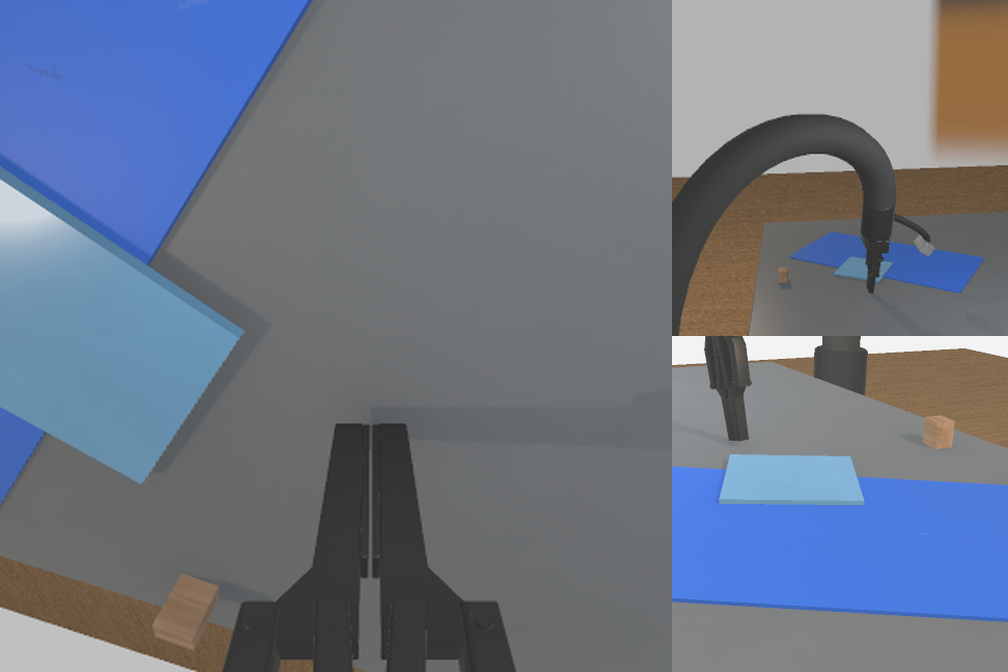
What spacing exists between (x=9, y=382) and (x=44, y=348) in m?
0.03

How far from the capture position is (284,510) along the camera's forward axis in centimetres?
18.0

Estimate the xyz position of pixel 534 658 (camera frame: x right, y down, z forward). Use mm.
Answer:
(100, 162, 201)

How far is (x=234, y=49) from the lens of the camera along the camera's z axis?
3.16 inches

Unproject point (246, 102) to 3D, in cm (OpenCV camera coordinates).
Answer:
(-1.7, -4.6, 8.5)

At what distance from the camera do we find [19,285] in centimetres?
13.2

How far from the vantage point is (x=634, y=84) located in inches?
2.59

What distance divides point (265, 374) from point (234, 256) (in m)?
0.04

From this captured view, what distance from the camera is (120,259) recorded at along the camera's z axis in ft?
0.38

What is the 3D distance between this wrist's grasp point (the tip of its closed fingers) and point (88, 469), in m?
0.15

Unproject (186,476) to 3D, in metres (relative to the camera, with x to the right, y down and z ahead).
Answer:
(-0.063, 0.060, 0.185)

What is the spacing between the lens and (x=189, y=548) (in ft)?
0.76

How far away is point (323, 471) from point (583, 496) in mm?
88

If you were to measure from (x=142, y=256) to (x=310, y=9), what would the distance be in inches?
2.85

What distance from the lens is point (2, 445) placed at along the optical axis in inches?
8.22

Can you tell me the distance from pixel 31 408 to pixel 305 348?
122 mm

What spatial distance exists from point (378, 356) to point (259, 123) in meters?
0.06

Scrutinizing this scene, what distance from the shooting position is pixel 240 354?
132mm

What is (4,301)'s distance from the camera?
5.46 inches
